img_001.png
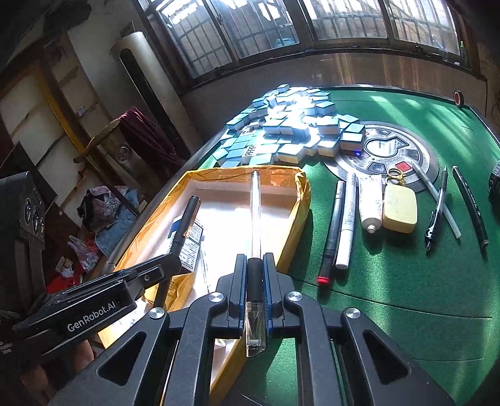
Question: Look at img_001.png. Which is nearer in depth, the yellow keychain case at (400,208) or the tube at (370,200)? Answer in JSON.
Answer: {"estimate": "yellow keychain case"}

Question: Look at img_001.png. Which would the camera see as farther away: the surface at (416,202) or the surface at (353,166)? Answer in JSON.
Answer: {"estimate": "surface at (353,166)"}

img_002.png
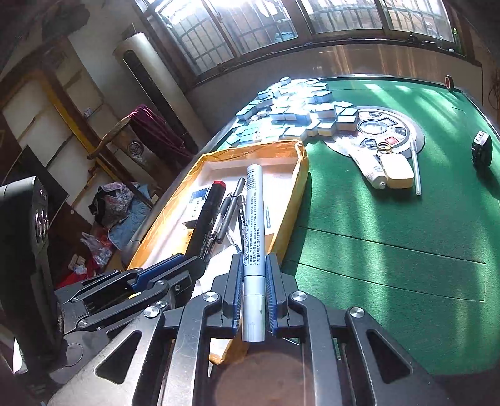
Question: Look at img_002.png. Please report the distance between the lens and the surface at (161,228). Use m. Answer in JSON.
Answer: {"estimate_m": 0.312}

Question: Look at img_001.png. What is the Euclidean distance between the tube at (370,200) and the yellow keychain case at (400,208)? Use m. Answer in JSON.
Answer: {"estimate_m": 0.041}

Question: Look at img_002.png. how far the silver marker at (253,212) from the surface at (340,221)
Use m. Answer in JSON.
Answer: {"estimate_m": 0.150}

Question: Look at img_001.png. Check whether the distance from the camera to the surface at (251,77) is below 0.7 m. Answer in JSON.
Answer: {"estimate": false}

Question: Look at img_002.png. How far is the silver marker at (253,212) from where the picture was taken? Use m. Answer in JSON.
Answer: {"estimate_m": 0.132}

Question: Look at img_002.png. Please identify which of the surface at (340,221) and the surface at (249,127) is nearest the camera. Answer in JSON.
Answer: {"estimate": "surface at (340,221)"}

